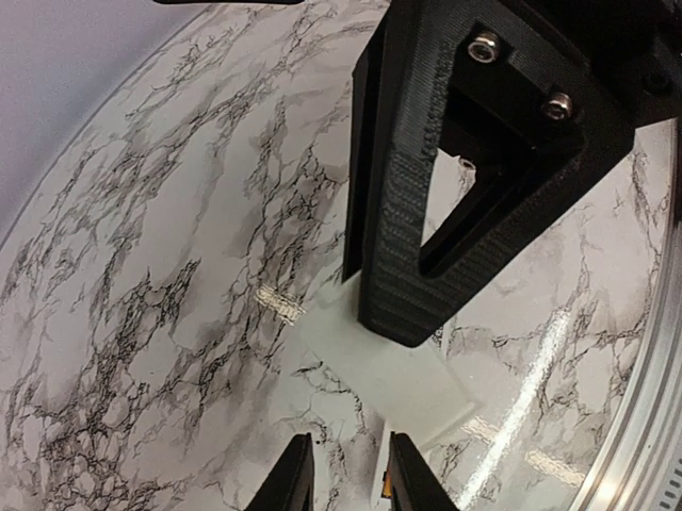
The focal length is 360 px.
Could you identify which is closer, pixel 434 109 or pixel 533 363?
pixel 434 109

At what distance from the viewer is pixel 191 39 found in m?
0.432

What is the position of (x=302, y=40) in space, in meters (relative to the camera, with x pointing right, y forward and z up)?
(-0.058, 0.397, 0.283)

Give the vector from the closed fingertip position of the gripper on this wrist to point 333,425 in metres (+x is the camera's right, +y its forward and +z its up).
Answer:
(-0.012, 0.157, -0.068)

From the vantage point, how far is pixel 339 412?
0.829ft

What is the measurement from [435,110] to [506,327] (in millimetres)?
239

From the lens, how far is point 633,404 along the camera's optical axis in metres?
0.225

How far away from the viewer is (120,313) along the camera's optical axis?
296 mm

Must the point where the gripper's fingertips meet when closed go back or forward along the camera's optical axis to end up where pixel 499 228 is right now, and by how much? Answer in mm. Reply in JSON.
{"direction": "back", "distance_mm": 20}

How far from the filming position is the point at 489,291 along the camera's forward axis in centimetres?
27.2

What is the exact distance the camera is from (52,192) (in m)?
0.364

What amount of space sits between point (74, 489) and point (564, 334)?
48.2 centimetres

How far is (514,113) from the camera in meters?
0.073

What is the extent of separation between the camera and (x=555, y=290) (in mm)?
266

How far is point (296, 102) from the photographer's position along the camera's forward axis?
0.357m

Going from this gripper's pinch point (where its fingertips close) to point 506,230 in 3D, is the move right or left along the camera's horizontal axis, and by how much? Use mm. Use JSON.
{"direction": "right", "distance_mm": 34}

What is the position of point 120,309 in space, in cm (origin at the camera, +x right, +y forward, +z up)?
(-21.7, 29.7, -4.4)

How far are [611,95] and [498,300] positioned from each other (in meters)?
0.226

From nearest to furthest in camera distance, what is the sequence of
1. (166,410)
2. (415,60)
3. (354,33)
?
(415,60)
(166,410)
(354,33)

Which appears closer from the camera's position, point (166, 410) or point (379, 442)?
point (379, 442)

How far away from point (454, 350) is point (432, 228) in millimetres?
102

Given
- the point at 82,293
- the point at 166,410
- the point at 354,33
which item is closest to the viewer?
the point at 166,410

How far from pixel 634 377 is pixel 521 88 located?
11.84 inches

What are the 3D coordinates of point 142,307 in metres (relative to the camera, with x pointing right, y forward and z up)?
(-0.191, 0.296, -0.041)

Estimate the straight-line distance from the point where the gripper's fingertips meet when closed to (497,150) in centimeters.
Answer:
9.5

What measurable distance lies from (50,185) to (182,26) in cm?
32.2
